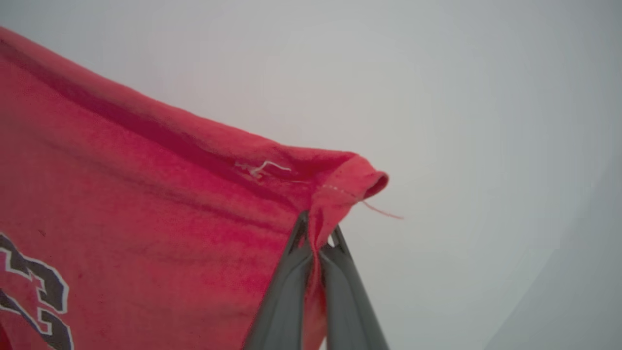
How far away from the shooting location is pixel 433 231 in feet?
1.190

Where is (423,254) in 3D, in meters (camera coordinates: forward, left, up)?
(0.363, -0.172, -0.122)

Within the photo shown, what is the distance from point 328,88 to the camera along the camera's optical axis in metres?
0.333

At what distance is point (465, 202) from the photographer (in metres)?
0.360

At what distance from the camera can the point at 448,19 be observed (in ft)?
1.029

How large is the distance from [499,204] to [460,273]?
12.3 cm

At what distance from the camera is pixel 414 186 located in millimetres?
362

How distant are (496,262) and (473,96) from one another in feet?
0.848

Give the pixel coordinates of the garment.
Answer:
(145, 194)

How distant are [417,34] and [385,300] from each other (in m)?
0.380

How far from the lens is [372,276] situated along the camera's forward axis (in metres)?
0.351

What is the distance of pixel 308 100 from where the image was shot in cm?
33.9

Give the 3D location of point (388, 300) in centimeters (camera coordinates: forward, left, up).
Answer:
(35.6, -11.6, -18.8)

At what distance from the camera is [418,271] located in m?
0.362
